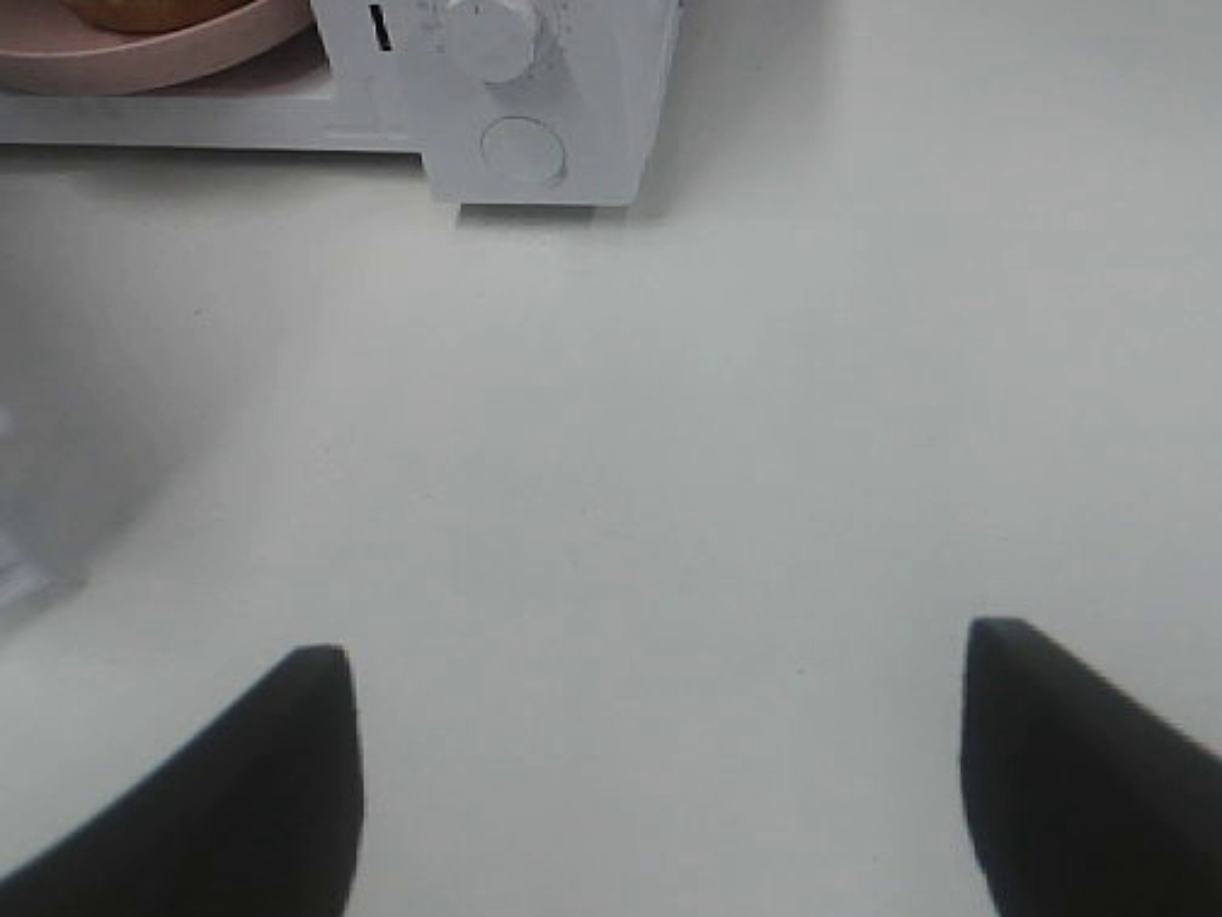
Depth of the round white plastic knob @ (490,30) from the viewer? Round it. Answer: Looks like 17 inches.
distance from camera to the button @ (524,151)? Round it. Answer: Around 20 inches.
